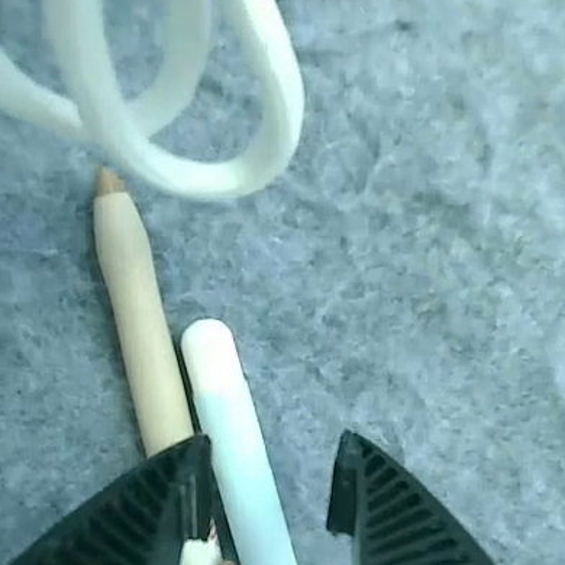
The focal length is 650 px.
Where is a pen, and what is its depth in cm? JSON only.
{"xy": [223, 402], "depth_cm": 14.0}
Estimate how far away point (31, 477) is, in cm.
14.7
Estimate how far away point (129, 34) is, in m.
0.138
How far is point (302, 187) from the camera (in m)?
0.142
